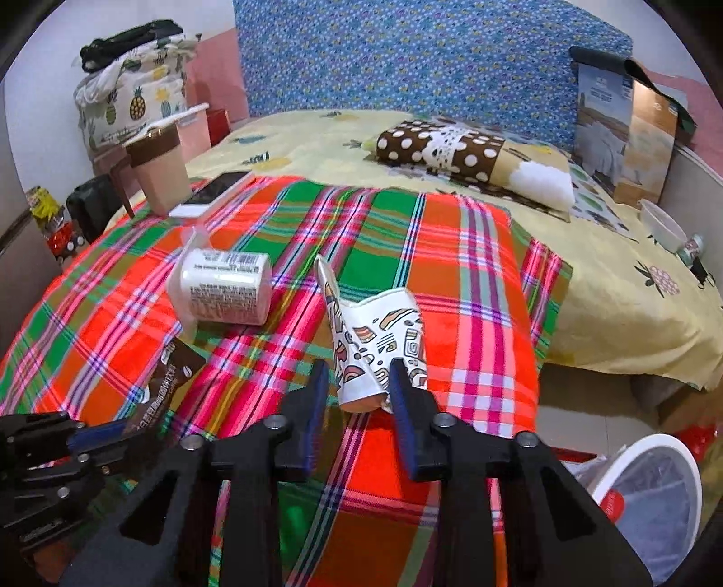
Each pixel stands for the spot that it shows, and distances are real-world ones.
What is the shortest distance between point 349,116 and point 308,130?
166mm

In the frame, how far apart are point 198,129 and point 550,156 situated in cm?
90.1

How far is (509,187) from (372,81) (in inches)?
24.68

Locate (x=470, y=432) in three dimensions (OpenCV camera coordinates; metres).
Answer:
(0.034, 0.037, 0.073)

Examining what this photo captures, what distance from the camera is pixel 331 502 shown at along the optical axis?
0.286 feet

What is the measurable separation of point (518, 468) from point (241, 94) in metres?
1.142

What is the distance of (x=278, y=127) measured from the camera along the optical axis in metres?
0.665

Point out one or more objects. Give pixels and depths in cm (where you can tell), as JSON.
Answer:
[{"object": "crushed patterned paper cup", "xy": [380, 343], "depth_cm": 11.9}, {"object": "white trash bin", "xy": [646, 497]}]

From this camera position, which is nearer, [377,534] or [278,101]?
[377,534]

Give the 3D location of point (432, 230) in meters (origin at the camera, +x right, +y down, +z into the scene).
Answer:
(0.056, -0.056, 0.192)

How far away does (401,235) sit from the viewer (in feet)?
0.616

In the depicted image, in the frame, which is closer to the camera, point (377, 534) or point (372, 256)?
point (377, 534)

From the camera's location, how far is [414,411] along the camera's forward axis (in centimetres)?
8.5

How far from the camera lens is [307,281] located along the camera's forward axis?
0.165 metres

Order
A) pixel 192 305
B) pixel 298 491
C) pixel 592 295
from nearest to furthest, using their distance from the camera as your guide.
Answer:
1. pixel 298 491
2. pixel 192 305
3. pixel 592 295

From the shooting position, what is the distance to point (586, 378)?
0.440m

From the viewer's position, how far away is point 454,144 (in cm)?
37.3

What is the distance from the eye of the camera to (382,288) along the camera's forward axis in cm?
15.8
